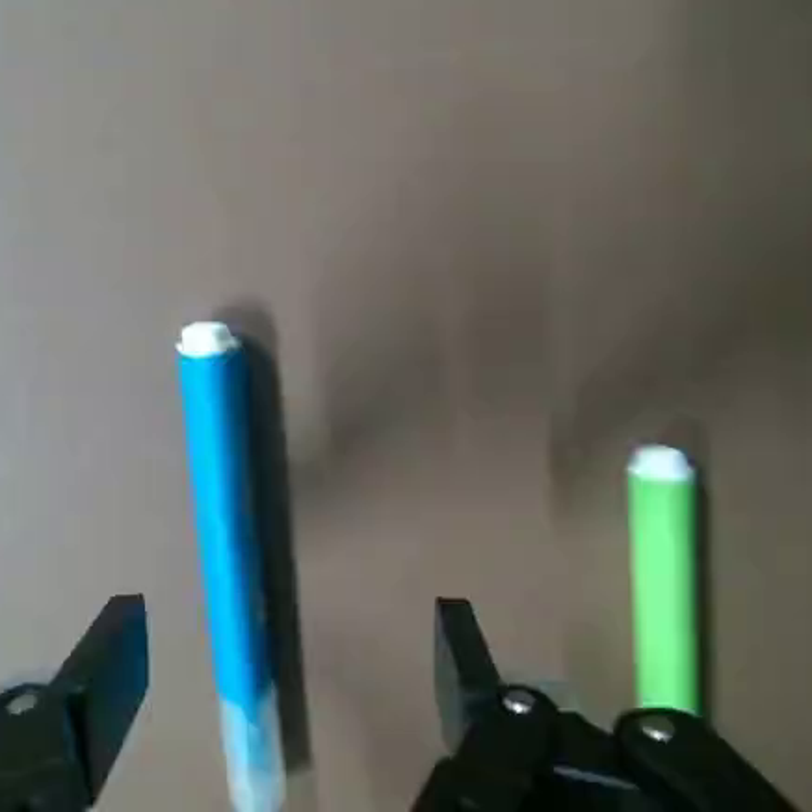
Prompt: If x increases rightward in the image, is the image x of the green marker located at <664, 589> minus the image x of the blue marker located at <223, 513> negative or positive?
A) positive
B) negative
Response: A) positive

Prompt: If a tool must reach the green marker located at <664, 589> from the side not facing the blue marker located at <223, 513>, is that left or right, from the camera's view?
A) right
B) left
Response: A) right

